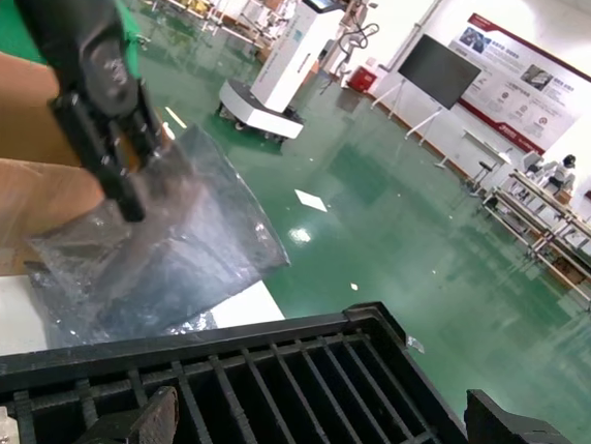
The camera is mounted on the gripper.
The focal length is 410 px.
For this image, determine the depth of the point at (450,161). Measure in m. 7.42
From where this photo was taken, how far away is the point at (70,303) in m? 0.44
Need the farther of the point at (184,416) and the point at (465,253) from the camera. point at (465,253)
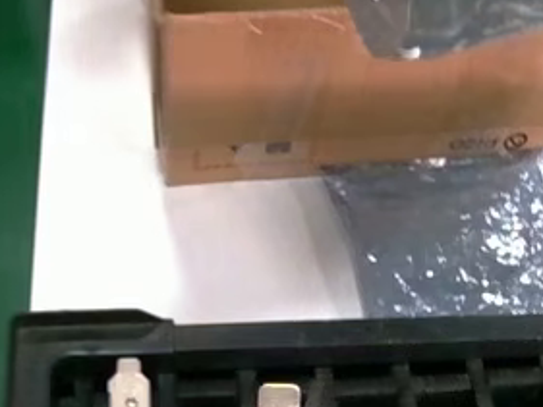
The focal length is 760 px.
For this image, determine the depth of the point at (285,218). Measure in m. 0.59
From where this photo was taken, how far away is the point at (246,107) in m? 0.53
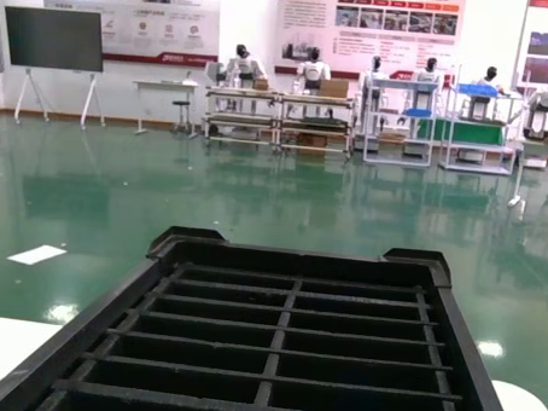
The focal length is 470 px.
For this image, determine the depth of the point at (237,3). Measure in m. 7.02
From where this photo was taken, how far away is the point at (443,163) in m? 6.58
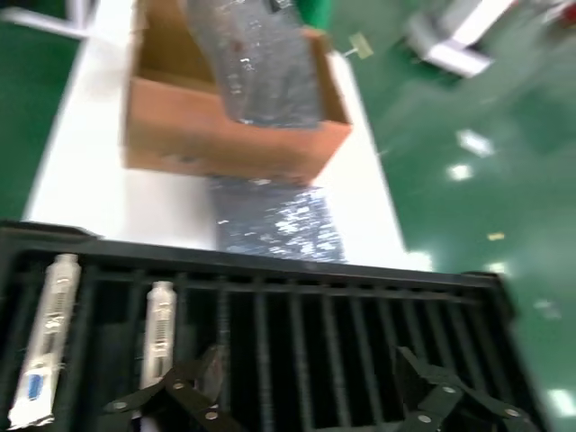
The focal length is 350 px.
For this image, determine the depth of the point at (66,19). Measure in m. 1.56
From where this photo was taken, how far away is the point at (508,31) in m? 4.78
